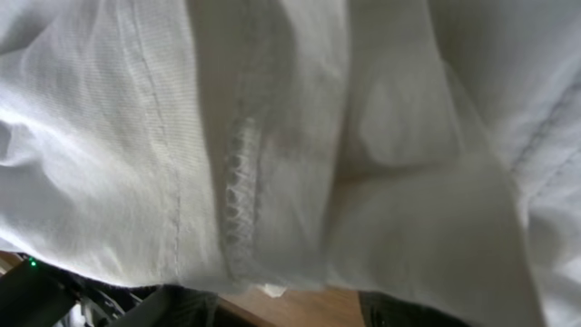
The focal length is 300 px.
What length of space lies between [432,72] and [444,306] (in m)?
0.05

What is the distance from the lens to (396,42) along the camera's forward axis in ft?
0.18

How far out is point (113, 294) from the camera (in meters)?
0.24

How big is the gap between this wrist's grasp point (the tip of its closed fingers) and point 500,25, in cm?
8.2

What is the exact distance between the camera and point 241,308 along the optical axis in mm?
181

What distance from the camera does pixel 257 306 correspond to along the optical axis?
168mm

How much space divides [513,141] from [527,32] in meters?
0.02

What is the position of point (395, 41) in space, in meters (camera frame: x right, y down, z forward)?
(0.020, -0.022, 0.054)

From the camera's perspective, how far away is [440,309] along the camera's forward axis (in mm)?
59

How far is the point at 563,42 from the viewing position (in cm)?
4.6

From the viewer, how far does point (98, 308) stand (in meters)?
0.26

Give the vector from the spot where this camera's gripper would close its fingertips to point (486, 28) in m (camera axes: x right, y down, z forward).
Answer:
(0.034, -0.058, -0.045)

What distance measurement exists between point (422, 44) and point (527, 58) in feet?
0.06

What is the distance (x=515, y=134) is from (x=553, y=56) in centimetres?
1.5

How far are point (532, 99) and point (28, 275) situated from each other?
34.6cm

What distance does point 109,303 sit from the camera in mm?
247

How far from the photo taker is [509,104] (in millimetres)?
54

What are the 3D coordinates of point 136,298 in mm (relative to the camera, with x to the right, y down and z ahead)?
(-119, 107, 229)

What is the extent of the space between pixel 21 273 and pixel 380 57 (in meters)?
0.33

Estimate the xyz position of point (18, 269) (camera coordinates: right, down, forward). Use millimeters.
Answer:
(-229, 91, 249)
